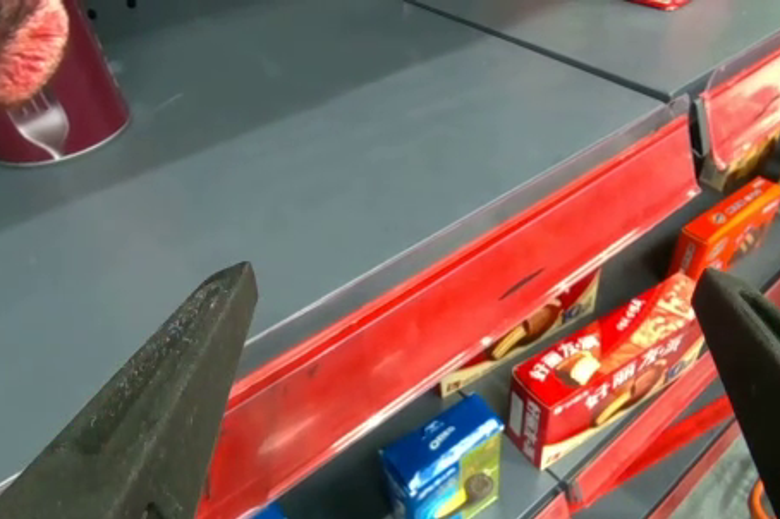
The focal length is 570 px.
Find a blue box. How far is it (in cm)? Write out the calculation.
Location: (440, 463)
Edge pixels: (394, 506), (499, 441)
Span in the image = sqrt((499 - 394)^2 + (506 - 441)^2) = 123 px
Actual span: about 10.8 cm
Distance = focal length * actual span / span in the image = 570 * 10.8 / 123 = 50.0 cm
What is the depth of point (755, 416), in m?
0.104
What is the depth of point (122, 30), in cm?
34.1
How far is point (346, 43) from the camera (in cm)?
32.5
